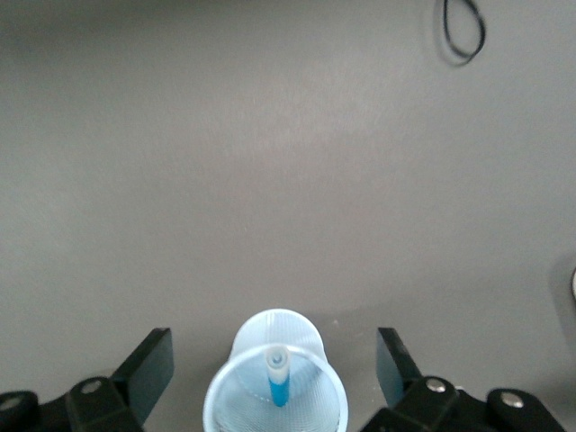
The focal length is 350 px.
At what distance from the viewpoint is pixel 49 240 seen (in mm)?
300

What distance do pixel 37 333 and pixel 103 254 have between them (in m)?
0.088

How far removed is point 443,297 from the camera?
321 mm

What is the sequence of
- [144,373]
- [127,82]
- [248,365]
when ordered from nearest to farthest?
[144,373] → [248,365] → [127,82]

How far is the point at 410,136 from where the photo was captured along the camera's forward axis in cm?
32.4

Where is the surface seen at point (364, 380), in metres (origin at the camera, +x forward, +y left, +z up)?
(0.314, -0.068, -0.148)

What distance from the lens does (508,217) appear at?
1.075 ft

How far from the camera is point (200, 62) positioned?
0.314 metres

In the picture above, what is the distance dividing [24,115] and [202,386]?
0.935 ft

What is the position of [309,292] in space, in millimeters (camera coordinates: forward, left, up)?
(313, -17, -68)

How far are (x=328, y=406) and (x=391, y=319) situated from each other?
10.5 cm

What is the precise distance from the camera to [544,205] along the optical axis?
33.0 centimetres

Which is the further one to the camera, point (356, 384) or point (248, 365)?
point (356, 384)

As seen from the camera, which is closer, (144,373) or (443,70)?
(144,373)

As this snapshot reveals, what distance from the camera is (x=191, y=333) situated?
306mm

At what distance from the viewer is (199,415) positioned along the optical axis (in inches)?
11.99

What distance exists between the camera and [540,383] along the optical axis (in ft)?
1.067

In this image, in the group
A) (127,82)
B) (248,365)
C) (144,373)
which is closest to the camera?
(144,373)

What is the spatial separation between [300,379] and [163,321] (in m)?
0.128

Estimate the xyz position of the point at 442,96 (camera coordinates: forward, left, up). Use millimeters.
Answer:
(327, -144, 114)

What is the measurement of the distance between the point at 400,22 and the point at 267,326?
0.303m

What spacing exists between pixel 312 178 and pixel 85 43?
236mm
